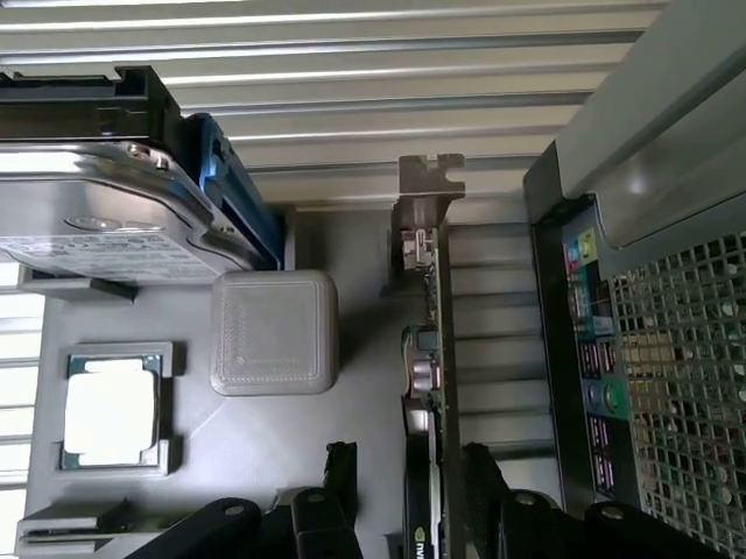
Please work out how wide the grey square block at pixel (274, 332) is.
About 2.9 centimeters
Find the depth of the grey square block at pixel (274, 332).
About 10.3 centimeters
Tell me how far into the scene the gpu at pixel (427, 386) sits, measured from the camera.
About 17.1 centimeters
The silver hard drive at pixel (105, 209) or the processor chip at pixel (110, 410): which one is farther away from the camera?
The processor chip
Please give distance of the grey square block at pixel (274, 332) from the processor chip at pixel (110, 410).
About 16.5 centimeters
